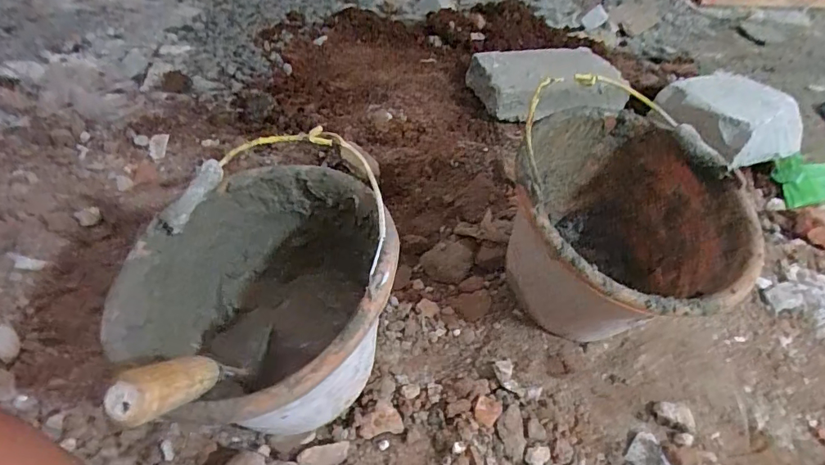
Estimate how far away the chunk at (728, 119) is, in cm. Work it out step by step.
Opposite edges: (654, 100), (799, 151)
Actual size: about 31.1 cm
Apparent size = sqrt((799 - 654)^2 + (151 - 100)^2) = 154 px
Focal length: about 470 px
Distance = focal length * actual size / apparent size = 470 * 31.1 / 154 = 94.9 cm
